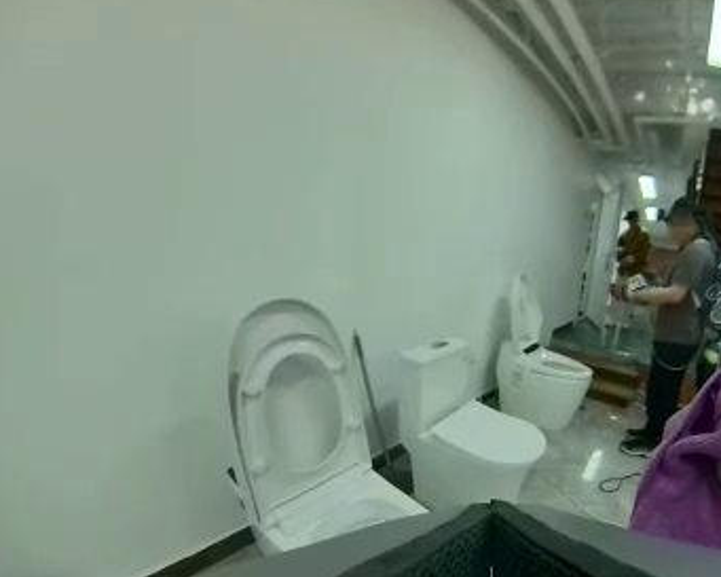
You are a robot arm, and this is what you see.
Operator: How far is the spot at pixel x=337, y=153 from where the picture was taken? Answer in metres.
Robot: 1.33 m
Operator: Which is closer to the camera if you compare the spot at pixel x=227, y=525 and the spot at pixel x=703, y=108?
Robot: the spot at pixel x=227, y=525
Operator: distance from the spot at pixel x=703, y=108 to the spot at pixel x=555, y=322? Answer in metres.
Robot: 2.74 m
